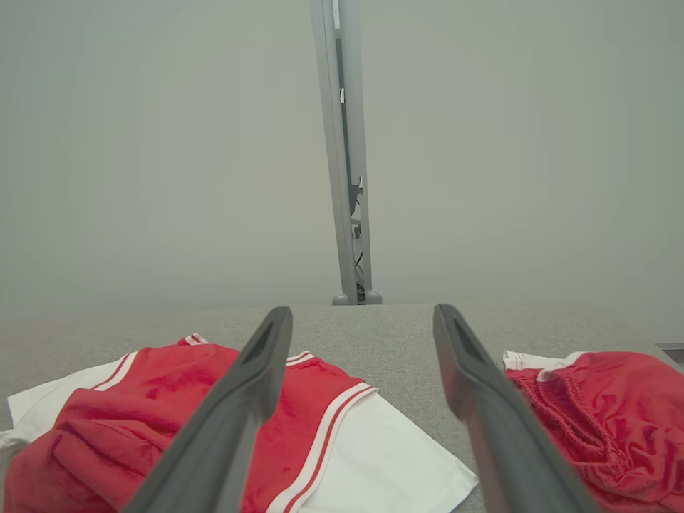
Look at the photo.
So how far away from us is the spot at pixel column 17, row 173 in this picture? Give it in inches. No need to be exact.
About 30 in.

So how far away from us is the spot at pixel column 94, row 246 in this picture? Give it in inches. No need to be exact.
About 32 in.

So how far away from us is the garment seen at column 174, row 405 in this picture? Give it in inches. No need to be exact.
About 11 in.

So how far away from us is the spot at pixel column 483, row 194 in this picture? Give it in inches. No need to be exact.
About 28 in.

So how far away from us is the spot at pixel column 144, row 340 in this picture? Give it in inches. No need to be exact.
About 18 in.

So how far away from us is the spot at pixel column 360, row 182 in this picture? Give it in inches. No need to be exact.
About 29 in.

